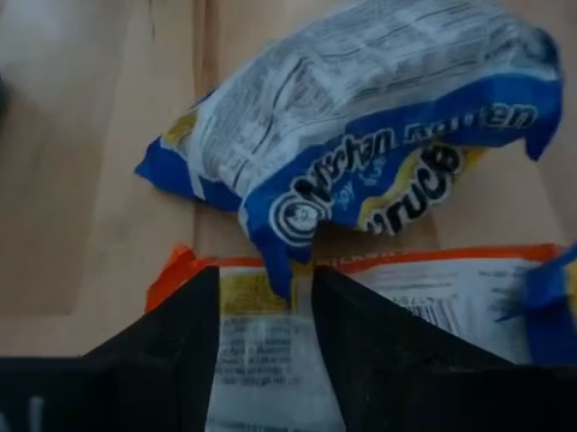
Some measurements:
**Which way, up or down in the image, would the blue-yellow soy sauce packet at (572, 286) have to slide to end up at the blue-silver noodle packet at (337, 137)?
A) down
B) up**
B) up

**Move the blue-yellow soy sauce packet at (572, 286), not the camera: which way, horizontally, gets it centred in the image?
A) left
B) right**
A) left

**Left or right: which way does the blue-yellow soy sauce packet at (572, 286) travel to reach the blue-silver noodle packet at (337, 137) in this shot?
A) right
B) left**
B) left

